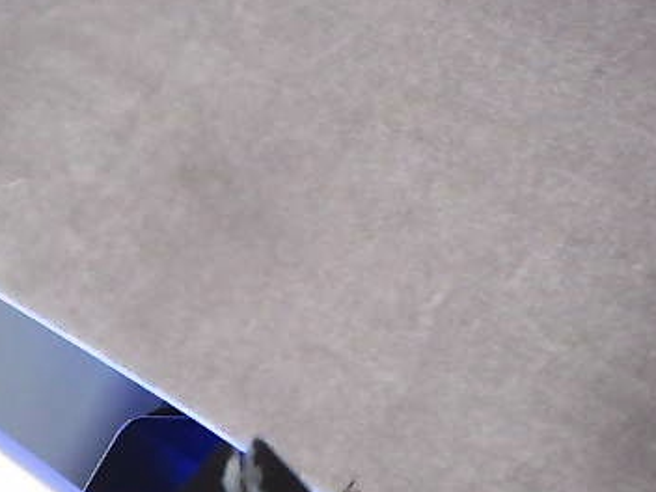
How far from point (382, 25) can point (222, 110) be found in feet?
0.223

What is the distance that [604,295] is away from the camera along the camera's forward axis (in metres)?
0.281

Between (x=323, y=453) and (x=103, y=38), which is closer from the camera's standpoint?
(x=323, y=453)

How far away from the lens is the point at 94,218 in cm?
33.3

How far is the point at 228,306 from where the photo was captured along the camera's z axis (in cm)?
31.0

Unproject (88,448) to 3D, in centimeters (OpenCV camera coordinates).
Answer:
(-31.8, 26.9, 108.0)

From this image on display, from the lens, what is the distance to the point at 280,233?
312 millimetres

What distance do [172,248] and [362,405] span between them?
9.6 centimetres

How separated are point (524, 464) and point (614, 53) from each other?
141 mm

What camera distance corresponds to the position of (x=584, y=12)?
1.000 feet

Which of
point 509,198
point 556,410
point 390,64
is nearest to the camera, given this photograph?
point 556,410

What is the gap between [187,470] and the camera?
97.1 centimetres

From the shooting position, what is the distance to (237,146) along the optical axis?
32.5 cm

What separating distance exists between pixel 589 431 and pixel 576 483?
1.7 cm

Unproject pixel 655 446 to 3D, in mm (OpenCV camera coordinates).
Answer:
(100, 62, 266)

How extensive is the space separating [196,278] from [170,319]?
1.9cm

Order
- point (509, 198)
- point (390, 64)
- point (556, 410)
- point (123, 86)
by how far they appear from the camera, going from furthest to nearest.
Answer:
point (123, 86)
point (390, 64)
point (509, 198)
point (556, 410)

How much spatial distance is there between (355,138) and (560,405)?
117mm

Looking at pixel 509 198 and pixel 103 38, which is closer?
pixel 509 198

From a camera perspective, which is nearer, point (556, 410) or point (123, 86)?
point (556, 410)

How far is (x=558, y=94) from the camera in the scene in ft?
0.985

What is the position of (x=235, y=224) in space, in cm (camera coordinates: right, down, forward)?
(-3.5, -0.8, 31.7)

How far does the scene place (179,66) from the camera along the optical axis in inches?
13.37
